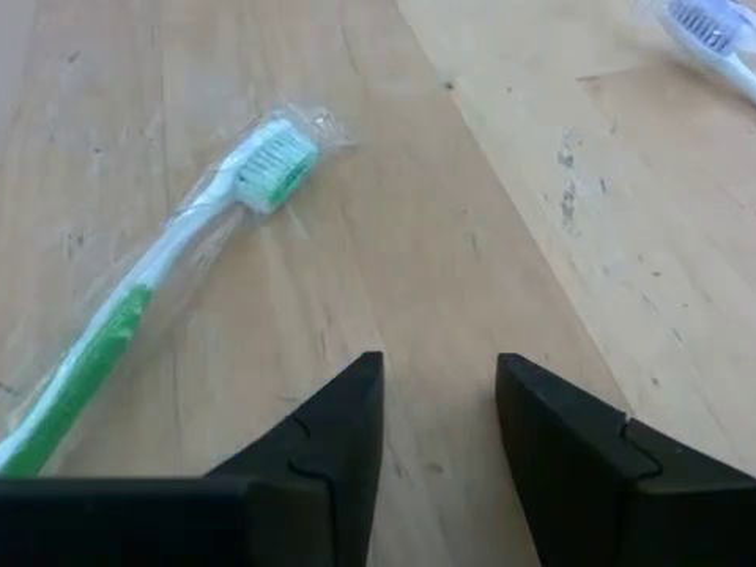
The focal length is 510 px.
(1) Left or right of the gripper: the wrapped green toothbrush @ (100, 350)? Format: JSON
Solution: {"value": "left"}
